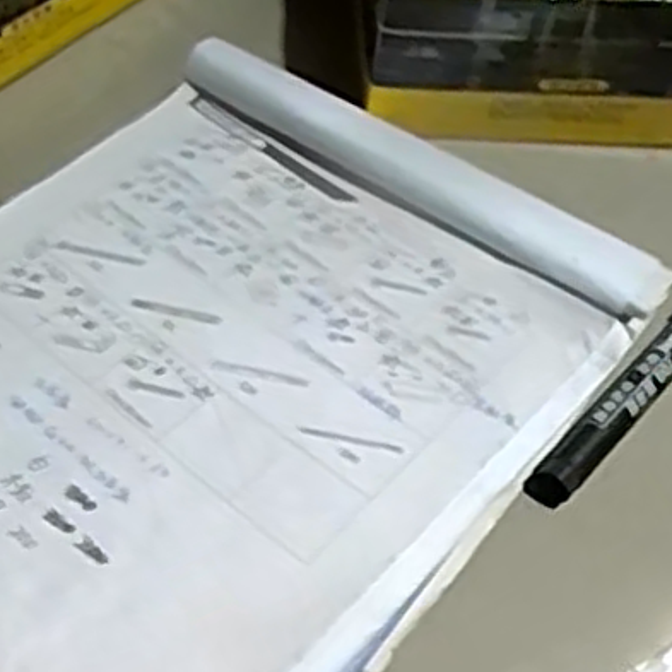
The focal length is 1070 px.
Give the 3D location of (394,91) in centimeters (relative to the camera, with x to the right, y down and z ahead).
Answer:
(2.3, -10.3, 46.3)

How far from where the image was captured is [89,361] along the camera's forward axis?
0.38 metres

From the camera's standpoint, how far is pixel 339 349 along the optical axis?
39.4 cm

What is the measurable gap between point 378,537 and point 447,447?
44 mm

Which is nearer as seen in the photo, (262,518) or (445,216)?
(262,518)

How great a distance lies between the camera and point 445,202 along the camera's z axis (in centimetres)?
44.0

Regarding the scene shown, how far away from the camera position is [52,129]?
463mm

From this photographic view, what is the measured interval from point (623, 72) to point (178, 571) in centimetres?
27.4

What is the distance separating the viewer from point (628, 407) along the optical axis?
39.0cm

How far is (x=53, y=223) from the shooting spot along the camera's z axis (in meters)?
0.41

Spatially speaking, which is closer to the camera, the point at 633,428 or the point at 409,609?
the point at 409,609

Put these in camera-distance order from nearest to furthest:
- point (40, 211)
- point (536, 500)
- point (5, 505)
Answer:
1. point (5, 505)
2. point (536, 500)
3. point (40, 211)

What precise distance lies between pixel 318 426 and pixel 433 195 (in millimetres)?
120

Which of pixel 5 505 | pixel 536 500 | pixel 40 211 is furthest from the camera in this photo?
pixel 40 211

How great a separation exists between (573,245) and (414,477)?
12.2 centimetres

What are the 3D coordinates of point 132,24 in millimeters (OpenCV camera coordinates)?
(-99, -151, 514)

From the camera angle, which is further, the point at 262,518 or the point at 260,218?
the point at 260,218

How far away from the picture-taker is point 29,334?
0.38 m

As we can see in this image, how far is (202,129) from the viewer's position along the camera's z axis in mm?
454

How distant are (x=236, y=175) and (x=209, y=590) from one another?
0.18 meters

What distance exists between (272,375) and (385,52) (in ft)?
0.48

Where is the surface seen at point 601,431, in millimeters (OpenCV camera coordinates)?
(89, 33, 382)

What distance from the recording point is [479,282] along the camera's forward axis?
419mm
